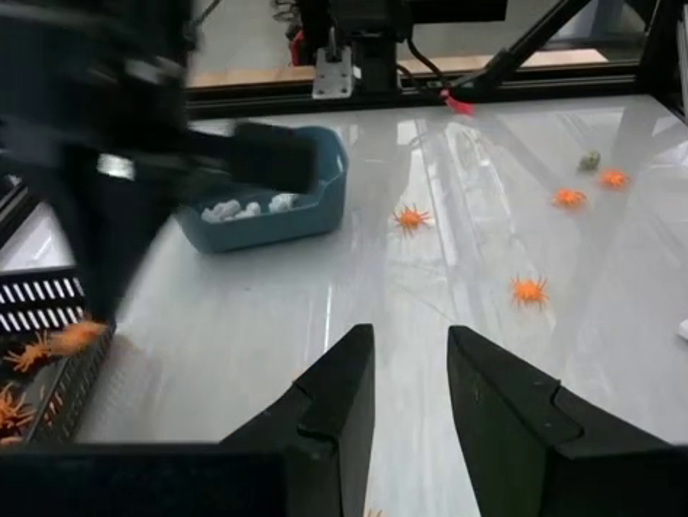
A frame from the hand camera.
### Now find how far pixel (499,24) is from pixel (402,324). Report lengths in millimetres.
Roughly 749 millimetres.

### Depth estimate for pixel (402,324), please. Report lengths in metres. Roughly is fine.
Roughly 0.34 metres.

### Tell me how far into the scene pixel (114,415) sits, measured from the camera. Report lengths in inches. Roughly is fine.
Roughly 12 inches.

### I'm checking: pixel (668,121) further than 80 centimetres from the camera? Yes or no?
No.

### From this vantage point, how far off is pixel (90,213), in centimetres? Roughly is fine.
Roughly 21 centimetres.

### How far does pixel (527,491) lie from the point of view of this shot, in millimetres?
Roughly 64 millimetres.

